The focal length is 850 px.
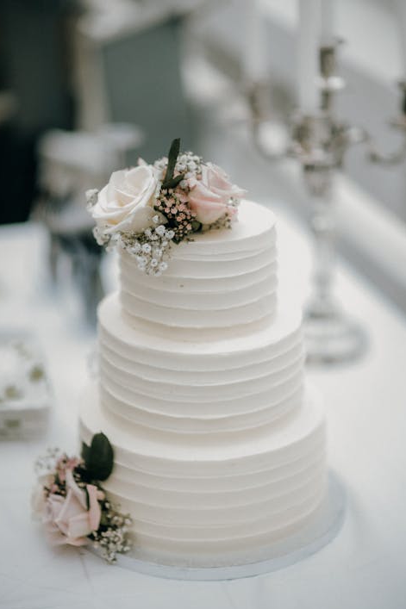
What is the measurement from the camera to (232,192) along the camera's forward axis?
1.96 metres

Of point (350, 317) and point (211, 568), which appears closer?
point (211, 568)

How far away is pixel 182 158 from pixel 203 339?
421mm

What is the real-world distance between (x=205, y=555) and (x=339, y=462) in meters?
0.59

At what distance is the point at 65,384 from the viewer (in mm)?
2870

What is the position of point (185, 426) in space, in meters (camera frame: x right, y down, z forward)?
(-0.04, 0.28, 1.96)

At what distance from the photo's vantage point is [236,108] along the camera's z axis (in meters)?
7.10

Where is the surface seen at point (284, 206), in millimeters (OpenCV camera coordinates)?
(417, -505, 4399)

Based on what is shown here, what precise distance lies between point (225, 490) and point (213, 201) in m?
0.66

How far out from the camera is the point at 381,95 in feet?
13.0

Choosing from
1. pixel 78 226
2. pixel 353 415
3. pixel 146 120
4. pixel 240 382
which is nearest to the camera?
pixel 240 382

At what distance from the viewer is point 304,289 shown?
138 inches

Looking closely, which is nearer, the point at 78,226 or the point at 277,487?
the point at 277,487

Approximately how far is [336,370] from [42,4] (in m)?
6.07

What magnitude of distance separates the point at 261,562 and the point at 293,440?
0.29 meters

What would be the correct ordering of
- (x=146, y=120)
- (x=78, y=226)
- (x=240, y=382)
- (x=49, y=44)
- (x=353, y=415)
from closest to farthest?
(x=240, y=382), (x=353, y=415), (x=78, y=226), (x=146, y=120), (x=49, y=44)

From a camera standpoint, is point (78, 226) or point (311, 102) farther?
point (78, 226)

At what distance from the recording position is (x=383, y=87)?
12.8ft

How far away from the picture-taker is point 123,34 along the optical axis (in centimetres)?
633

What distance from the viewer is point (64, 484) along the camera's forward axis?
2063 millimetres

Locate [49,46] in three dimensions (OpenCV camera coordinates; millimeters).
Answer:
(-1410, -2368, 7859)

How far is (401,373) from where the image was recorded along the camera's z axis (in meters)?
2.92

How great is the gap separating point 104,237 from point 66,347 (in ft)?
4.11
